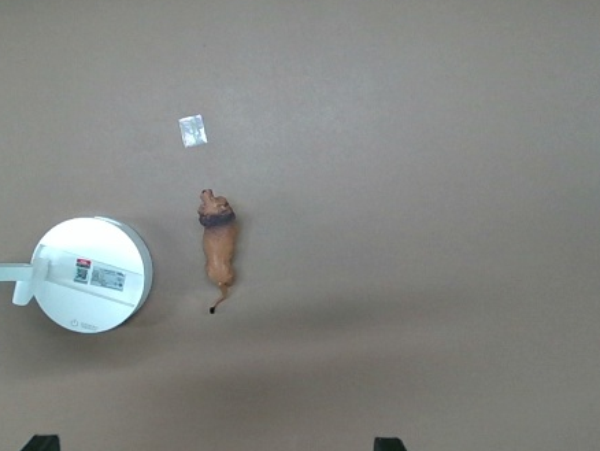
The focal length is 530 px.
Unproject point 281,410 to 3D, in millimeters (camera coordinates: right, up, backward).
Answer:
(-20, -199, -563)

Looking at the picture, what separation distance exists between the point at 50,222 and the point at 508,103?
490mm

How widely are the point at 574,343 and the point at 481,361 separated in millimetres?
98

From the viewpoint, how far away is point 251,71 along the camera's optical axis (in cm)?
54.7

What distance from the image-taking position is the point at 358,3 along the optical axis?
54.9 centimetres

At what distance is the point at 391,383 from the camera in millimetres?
568

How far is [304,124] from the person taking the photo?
552 mm

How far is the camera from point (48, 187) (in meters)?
0.540

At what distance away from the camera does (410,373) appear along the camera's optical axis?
22.37 inches

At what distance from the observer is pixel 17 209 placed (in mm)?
540

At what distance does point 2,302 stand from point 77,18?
31.0cm

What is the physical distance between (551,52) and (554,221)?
6.66 inches

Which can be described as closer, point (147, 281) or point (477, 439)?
point (147, 281)

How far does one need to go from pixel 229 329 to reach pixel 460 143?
0.307 metres

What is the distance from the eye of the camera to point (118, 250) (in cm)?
51.4

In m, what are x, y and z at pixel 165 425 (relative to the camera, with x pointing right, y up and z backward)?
(-0.147, -0.218, -0.558)

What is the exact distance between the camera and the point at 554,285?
0.572 meters

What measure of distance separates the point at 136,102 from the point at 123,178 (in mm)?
80

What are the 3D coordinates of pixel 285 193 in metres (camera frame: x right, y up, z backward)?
(-0.016, 0.032, -0.554)
